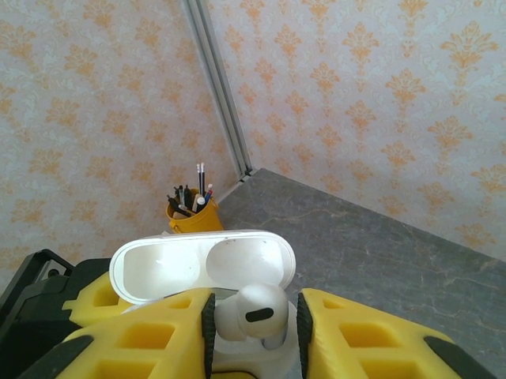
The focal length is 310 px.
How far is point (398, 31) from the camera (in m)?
0.422
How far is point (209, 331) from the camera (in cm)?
8.2
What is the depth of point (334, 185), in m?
0.703
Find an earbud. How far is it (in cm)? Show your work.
Pixel: (255, 313)
Opposite edges: (216, 308), (287, 320)
Apparent size = sqrt((287 - 216)**2 + (320 - 308)**2) = 72 px
Physical size ~ 2.1 cm
Distance = focal length * physical size / apparent size = 310 * 2.1 / 72 = 9.0 cm
